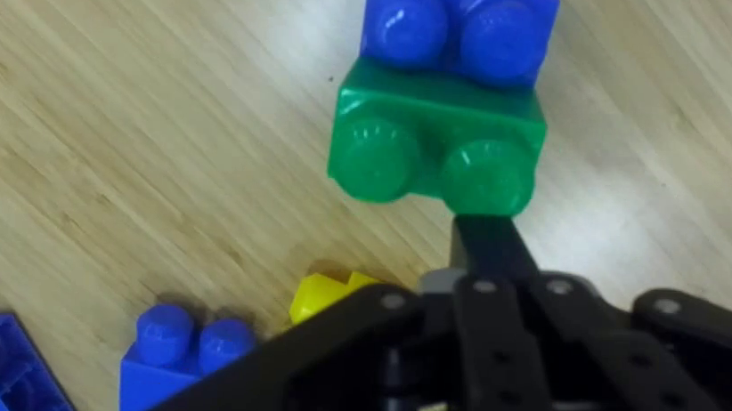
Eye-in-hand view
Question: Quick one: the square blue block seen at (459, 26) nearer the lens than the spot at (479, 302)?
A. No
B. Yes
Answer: A. No

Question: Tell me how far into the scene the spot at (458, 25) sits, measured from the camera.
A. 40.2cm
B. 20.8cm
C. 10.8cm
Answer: B. 20.8cm

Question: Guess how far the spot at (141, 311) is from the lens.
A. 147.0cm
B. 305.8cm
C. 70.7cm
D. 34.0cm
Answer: D. 34.0cm

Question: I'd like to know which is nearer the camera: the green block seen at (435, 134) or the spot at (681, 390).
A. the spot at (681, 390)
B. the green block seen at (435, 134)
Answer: A. the spot at (681, 390)

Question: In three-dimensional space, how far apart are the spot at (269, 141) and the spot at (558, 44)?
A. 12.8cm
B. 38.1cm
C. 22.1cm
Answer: A. 12.8cm

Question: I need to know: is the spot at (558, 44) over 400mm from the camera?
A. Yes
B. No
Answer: B. No

